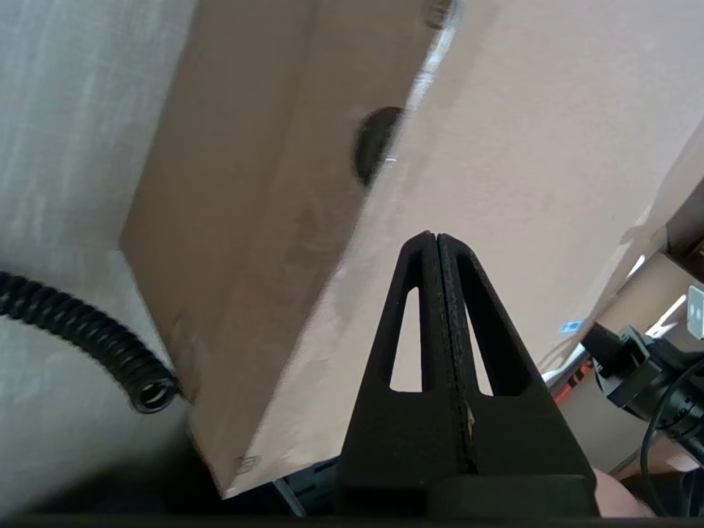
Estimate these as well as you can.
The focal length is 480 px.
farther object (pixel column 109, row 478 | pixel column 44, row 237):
pixel column 109, row 478
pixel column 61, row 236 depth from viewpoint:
10.6 inches
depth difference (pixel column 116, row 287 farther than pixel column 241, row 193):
4.7 inches
